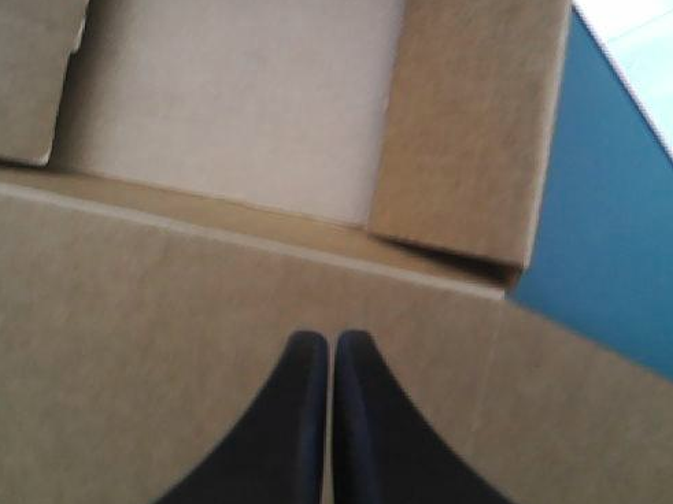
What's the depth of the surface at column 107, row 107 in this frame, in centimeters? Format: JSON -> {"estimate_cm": 35.5}
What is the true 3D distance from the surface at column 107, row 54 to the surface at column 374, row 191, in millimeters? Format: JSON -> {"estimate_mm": 162}
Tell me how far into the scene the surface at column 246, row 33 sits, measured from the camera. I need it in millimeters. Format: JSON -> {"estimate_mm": 347}
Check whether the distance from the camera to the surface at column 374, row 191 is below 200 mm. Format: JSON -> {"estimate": false}
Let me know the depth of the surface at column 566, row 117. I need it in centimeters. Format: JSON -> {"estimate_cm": 33.3}
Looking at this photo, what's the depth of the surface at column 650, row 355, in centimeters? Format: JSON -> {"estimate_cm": 33.2}
